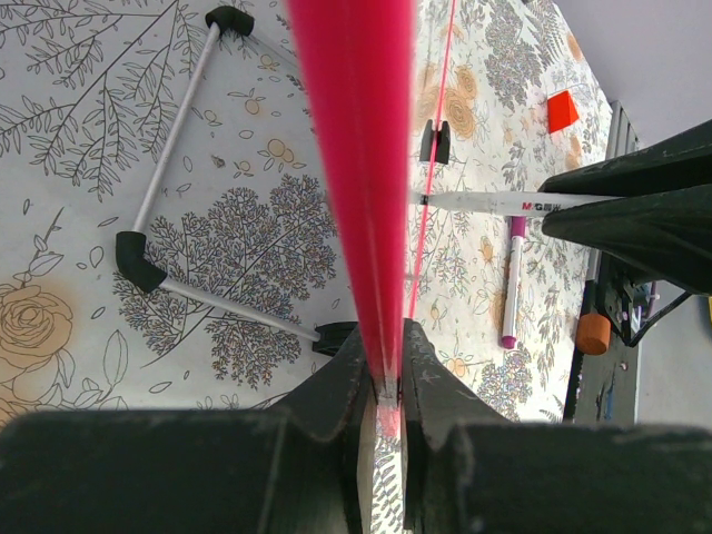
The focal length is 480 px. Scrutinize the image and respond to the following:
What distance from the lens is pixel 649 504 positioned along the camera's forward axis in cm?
2.9

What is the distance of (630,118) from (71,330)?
2.699 feet

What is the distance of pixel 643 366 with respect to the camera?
545 millimetres

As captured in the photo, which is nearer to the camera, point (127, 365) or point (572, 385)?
point (127, 365)

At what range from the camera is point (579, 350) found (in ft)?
1.473

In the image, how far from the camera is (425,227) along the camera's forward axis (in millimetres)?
333

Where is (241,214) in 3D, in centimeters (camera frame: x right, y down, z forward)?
(-5.5, -2.6, 23.8)

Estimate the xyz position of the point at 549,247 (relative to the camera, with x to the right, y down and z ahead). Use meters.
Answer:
(0.188, -0.019, 0.452)

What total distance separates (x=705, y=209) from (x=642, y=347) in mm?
478

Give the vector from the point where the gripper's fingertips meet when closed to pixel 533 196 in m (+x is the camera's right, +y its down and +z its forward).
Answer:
(0.062, -0.049, 0.039)

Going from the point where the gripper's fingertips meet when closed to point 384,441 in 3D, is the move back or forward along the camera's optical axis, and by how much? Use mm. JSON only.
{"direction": "back", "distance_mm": 26}

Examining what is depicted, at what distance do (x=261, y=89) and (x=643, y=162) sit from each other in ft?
0.630

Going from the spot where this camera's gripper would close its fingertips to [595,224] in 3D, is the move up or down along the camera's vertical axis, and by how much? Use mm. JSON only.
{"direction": "up", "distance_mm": 37}

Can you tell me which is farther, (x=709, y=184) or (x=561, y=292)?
(x=561, y=292)

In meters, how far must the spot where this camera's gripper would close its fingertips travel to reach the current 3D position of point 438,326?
0.176

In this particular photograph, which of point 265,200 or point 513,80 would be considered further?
point 513,80

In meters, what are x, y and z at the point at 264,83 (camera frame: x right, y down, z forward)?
(-0.049, -0.100, 0.265)

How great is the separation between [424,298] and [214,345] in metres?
0.147

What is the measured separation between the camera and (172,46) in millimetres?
234

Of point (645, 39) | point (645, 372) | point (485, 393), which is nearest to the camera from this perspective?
point (485, 393)

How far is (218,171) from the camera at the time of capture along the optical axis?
0.771 ft

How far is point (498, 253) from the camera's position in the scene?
0.388 metres

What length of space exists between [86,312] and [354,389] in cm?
13.7

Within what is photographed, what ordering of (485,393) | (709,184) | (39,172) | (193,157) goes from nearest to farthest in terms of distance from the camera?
(709,184) → (39,172) → (193,157) → (485,393)

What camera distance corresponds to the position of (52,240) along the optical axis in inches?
7.23

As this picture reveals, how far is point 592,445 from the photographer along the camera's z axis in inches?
1.27

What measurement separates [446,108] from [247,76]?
18.2 centimetres
